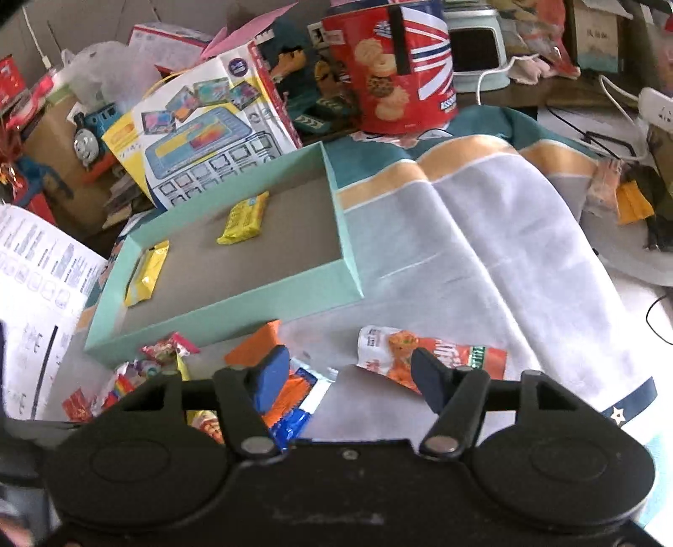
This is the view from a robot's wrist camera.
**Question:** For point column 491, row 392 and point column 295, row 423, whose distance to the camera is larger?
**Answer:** point column 295, row 423

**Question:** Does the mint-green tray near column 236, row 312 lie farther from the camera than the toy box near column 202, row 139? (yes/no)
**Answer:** no

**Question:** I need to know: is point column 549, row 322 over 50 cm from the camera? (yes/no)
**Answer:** no

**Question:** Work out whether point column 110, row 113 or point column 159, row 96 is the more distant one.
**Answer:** point column 110, row 113

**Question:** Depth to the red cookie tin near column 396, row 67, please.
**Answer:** 36.3 cm

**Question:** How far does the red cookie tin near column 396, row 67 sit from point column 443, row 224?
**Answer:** 24.3 cm

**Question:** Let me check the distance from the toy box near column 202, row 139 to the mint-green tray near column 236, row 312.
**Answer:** 33.2 cm

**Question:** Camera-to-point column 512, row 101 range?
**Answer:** 45.5 cm

